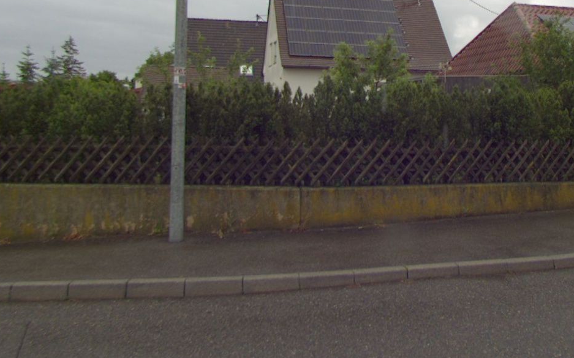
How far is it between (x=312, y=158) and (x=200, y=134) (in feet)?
4.98

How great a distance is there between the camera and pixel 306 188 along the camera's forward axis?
24.6 ft

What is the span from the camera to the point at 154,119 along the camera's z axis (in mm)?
7817

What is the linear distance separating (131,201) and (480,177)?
458 cm

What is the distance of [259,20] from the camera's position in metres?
53.4

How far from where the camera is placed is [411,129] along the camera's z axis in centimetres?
810

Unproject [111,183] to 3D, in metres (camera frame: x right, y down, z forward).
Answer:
(-2.14, 0.03, 7.82)

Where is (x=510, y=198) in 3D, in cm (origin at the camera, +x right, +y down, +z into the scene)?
(304, 27, 811)

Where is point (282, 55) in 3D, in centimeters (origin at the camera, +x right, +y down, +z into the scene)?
(-24, -580, 2946)

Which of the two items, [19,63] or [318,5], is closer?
[318,5]

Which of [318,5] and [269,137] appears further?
[318,5]

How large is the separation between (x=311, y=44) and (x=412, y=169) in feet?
75.5

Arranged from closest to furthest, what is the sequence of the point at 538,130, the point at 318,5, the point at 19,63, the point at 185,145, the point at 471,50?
the point at 185,145 → the point at 538,130 → the point at 471,50 → the point at 318,5 → the point at 19,63

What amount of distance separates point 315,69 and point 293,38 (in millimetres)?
2005

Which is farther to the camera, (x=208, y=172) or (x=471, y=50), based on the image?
(x=471, y=50)

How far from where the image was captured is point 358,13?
104ft

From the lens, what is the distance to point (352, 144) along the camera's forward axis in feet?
26.0

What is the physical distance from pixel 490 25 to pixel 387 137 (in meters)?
15.8

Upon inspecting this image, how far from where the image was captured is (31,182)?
791 centimetres

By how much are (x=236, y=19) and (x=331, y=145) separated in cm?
4769

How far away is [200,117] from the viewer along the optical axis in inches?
317

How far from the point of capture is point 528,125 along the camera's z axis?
807cm

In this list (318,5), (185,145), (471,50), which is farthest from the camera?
(318,5)
